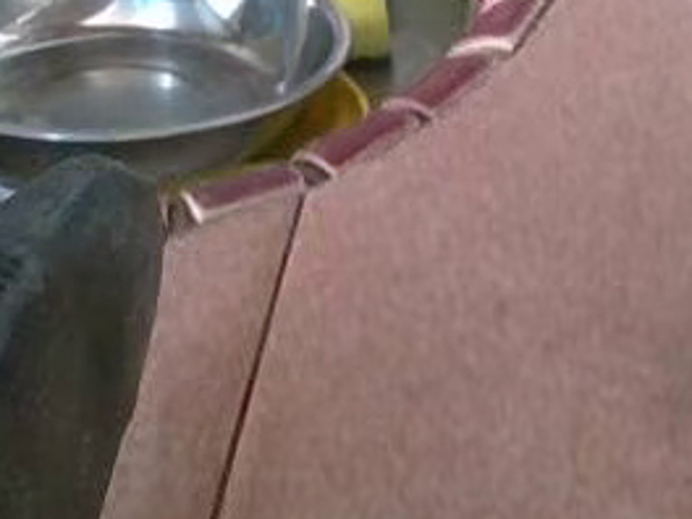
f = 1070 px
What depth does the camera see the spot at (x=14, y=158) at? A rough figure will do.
Around 12in
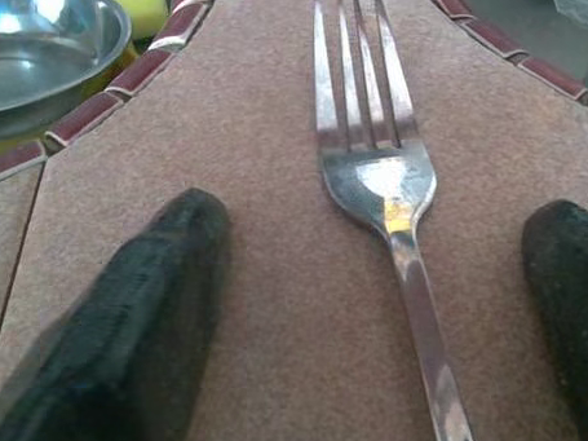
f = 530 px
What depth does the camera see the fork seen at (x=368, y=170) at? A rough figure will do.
Around 4in
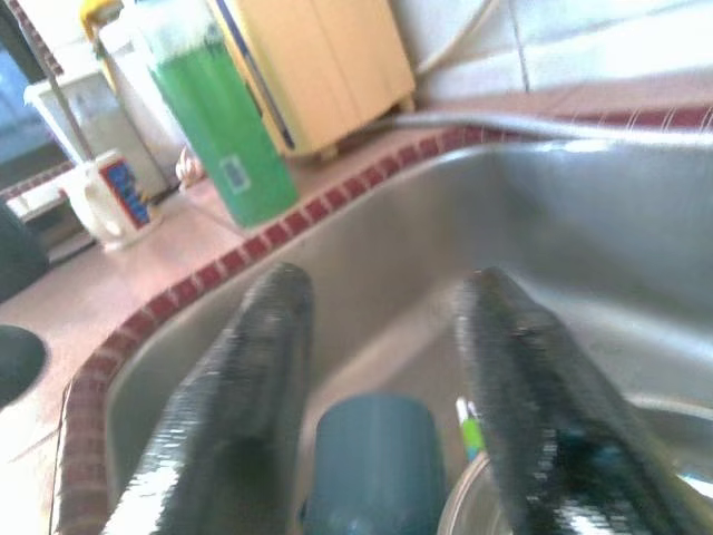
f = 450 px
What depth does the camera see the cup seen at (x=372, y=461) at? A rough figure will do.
Around 9in
